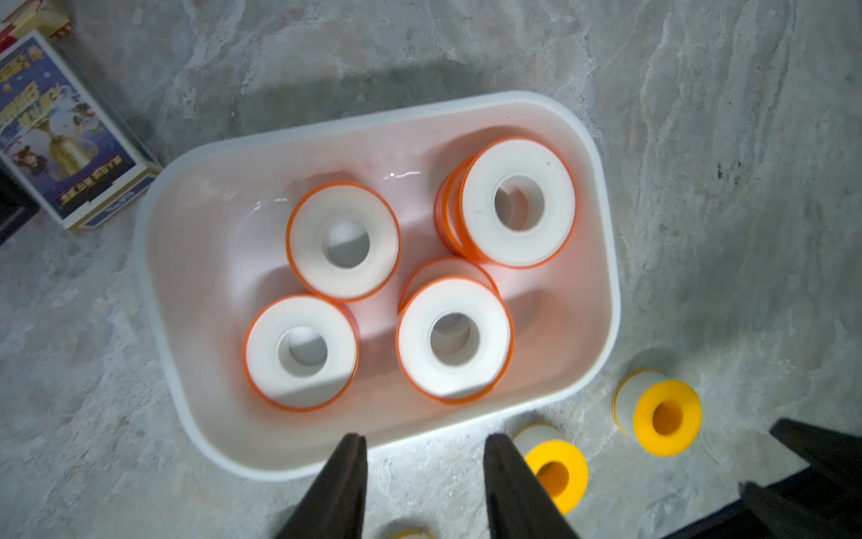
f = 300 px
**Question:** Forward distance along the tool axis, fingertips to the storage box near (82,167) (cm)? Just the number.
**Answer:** 13

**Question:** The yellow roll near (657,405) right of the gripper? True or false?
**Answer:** True.

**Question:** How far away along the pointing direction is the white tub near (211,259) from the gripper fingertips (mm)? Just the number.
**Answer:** 116

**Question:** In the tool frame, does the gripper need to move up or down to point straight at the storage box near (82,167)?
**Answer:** up

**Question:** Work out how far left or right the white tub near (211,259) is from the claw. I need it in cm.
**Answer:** 14 left

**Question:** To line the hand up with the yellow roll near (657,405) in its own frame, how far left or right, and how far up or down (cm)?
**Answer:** 18 right, 10 down

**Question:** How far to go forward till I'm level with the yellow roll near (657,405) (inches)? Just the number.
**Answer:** 4

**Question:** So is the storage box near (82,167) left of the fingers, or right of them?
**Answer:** left

